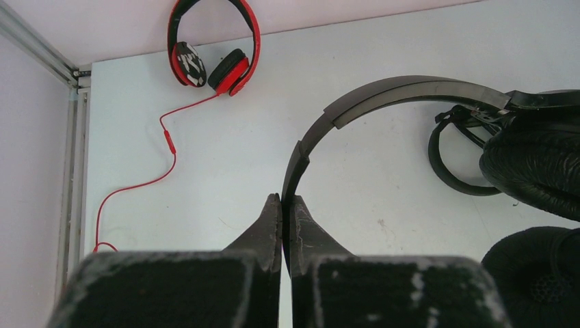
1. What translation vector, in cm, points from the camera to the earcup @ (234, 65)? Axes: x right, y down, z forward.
(-10.0, -17.5, 51.5)
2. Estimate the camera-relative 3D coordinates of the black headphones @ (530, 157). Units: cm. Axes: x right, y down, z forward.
(9.7, -0.3, 11.8)
